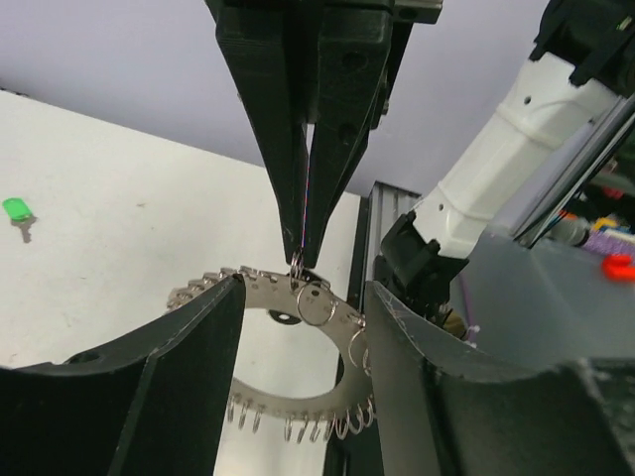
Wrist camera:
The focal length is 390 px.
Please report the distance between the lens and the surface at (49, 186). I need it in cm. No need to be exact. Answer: 54 cm
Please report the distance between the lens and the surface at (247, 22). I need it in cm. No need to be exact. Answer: 12 cm
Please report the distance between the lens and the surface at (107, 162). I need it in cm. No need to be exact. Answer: 61 cm
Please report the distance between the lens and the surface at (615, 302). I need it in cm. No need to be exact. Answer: 67 cm
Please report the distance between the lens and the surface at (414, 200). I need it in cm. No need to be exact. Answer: 74 cm
